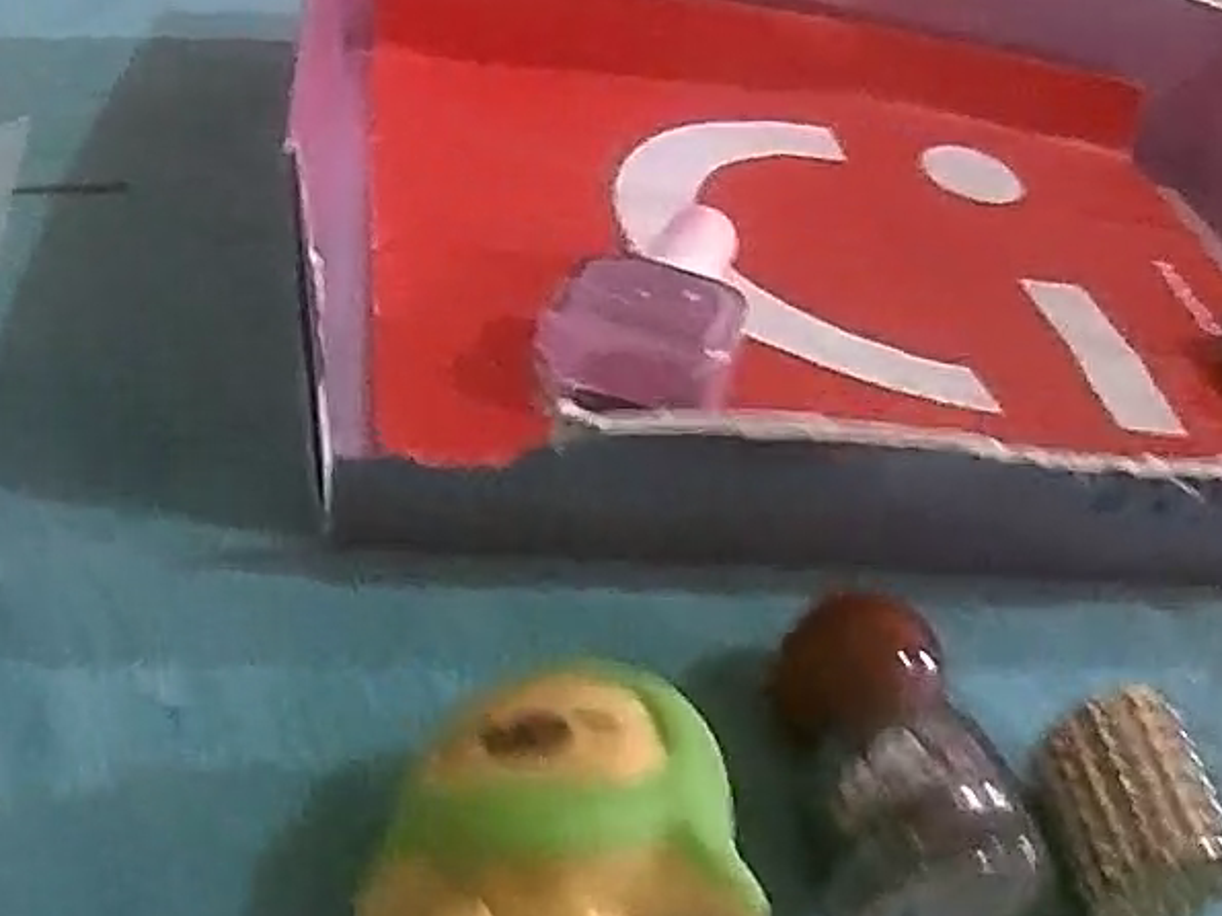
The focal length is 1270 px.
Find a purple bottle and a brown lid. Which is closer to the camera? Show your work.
Purple bottle: at (641, 331), depth ≈ 21.7 cm
Brown lid: at (859, 656), depth ≈ 17.0 cm
Depths: 17.0 < 21.7
Answer: brown lid
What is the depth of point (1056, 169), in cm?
35.8
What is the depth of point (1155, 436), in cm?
26.1
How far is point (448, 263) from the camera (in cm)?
26.6
